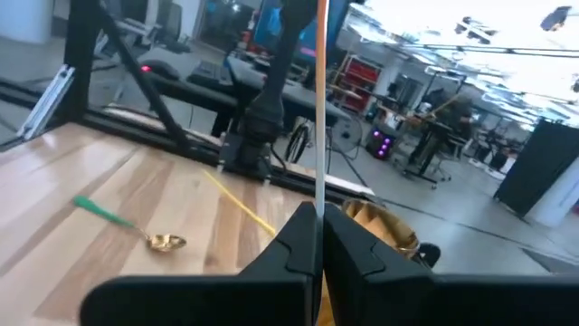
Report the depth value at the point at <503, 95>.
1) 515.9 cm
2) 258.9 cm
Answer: 1
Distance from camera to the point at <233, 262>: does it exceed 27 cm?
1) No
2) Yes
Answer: 2
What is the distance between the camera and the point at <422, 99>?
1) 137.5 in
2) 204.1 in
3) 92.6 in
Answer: 2
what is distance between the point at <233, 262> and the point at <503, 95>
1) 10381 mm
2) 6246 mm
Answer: 2
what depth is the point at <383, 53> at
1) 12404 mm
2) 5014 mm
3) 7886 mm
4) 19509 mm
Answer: 2
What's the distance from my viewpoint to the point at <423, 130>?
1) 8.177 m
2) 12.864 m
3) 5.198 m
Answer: 3
